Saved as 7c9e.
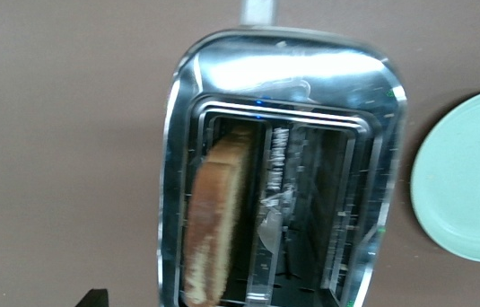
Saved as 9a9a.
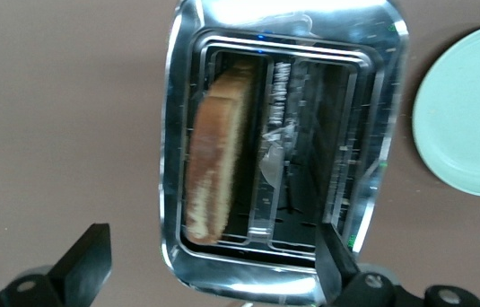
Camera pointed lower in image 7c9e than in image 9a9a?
No
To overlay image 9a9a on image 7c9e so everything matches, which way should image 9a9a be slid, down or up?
Down
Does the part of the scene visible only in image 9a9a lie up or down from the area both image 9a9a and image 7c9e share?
Down
